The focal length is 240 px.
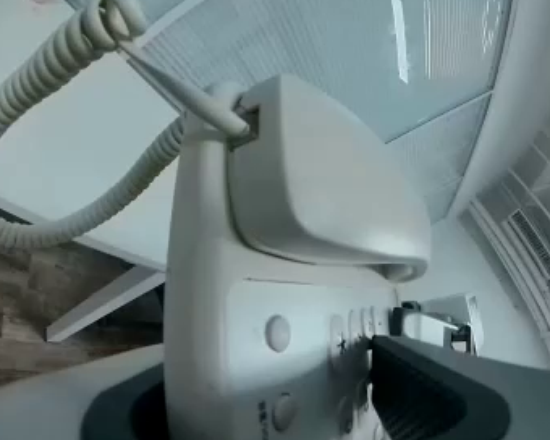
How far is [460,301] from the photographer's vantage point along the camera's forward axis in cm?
21.6

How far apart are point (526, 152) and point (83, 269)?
430.1cm

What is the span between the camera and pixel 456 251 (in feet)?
9.718

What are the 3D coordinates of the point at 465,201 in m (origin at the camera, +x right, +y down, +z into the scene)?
(2.532, -0.266, 2.700)

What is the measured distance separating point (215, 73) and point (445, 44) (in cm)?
104.6

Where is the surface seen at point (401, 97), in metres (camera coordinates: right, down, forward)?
(0.629, -0.628, 1.063)

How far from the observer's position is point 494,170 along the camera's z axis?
2.196 m

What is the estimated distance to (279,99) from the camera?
0.243ft

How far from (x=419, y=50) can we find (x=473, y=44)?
37.8cm

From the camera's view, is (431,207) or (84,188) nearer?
(84,188)

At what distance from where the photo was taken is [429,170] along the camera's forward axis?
175.5 cm

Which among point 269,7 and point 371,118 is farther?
point 371,118

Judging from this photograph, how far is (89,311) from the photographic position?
55.7 cm

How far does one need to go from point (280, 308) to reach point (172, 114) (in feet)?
2.728

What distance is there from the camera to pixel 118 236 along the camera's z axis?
14.30 inches

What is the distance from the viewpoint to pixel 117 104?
1.630ft

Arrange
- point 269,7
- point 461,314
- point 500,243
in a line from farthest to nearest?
point 500,243 → point 269,7 → point 461,314

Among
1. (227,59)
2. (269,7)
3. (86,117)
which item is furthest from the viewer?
(227,59)

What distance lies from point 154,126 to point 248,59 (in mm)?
409

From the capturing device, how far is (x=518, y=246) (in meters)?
2.205

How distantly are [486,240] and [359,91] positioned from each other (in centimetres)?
347.7

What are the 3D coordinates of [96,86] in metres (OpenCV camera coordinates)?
(-0.398, -0.291, 0.445)
